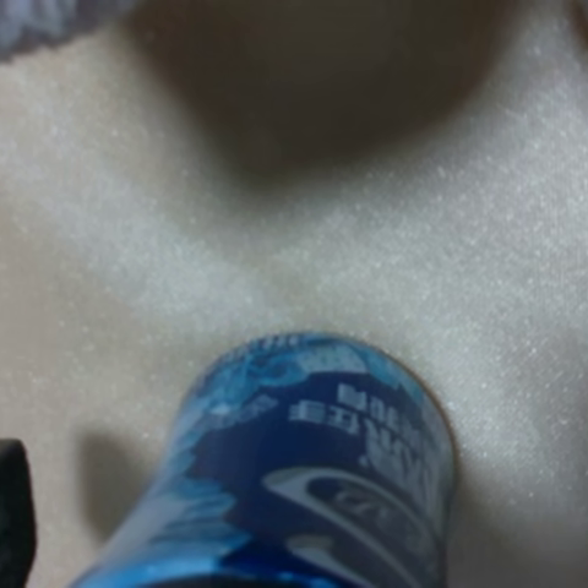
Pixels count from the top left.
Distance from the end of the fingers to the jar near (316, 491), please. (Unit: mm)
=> approx 33 millimeters
